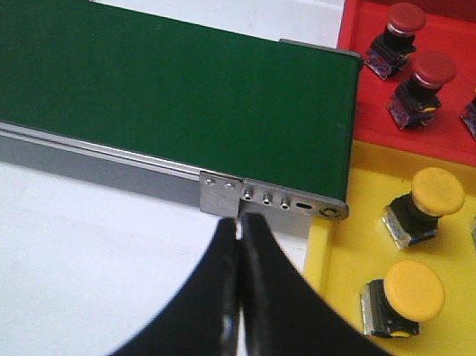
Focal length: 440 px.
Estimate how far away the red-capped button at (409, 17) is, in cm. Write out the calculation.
Real span ≈ 3.4 cm
Edge pixels: (389, 17), (425, 17)
Apparent span = 425 − 389 = 36 px
Distance = focal length × real span ÷ apparent span = 440 × 3.4 ÷ 36 = 41.6 cm
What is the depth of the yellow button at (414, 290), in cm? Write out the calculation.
Real span ≈ 3.6 cm
Edge pixels: (395, 310), (433, 272)
Apparent span = √((433 − 395)² + (310 − 272)²) = 54 px
Distance = focal length × real span ÷ apparent span = 440 × 3.6 ÷ 54 = 29.3 cm
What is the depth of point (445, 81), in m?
0.39
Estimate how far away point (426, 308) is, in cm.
27.5
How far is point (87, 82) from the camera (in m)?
0.37
